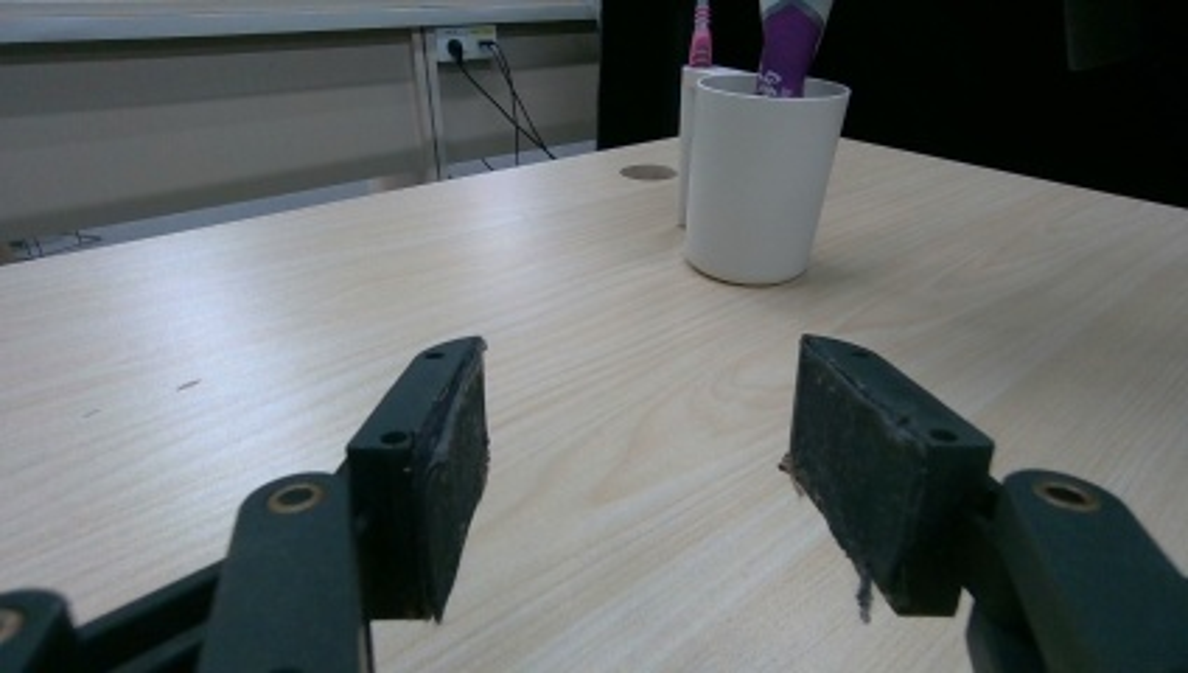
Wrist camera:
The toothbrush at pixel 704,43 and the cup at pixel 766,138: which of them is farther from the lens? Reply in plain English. The toothbrush lies farther out.
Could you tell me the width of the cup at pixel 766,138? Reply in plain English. Maybe 6.7 centimetres.
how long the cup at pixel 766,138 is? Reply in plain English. Around 9.3 centimetres long.
